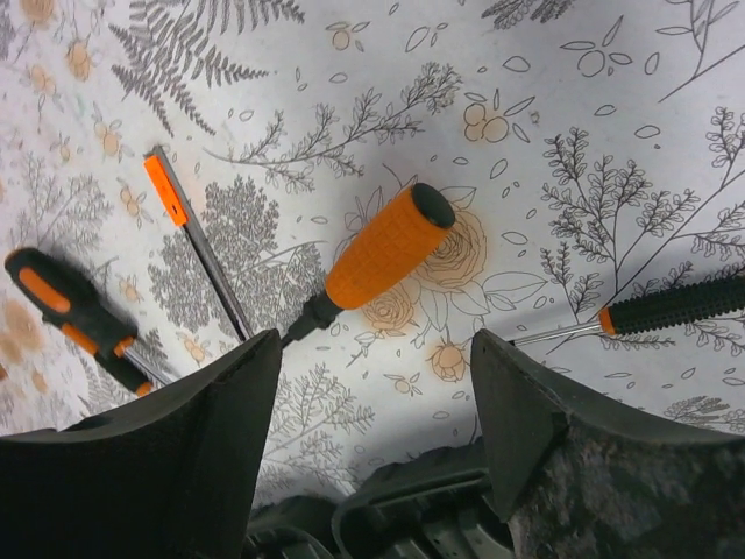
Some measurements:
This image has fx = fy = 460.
If the black-handled screwdriver at pixel (680, 305) got shoved toward the orange-handled screwdriver at pixel (385, 247), would it move to the right from the camera's view?
1. no
2. yes
=> 1
If a person looks straight into the lens, is the black-handled screwdriver at pixel (680, 305) on their right side relative to the orange-handled screwdriver at pixel (385, 247)?
1. yes
2. no
=> 2
